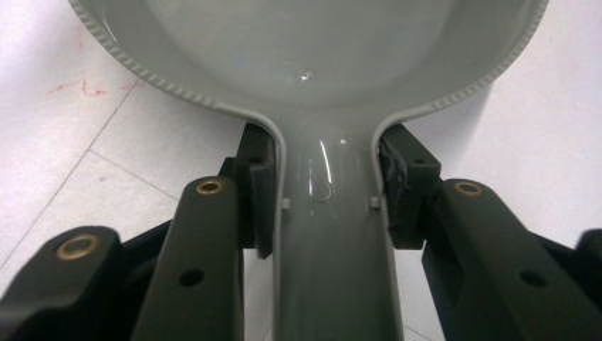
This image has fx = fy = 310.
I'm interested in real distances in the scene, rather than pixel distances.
> what is distance between the point at (538, 103) and the point at (303, 110)
107 mm.
> Is the point at (374, 171) further away from the camera than the point at (535, 139)? Answer yes or no.
No.
> Using depth, how far is the point at (337, 320) from the point at (321, 313)?
4 mm.
> Give me the depth of the point at (321, 313).
77 mm.
> Which one is less deep in the scene, the point at (337, 320) or the point at (538, 103)?
The point at (337, 320).
> What's the distance to the point at (47, 130) from the camera position?
118 mm.
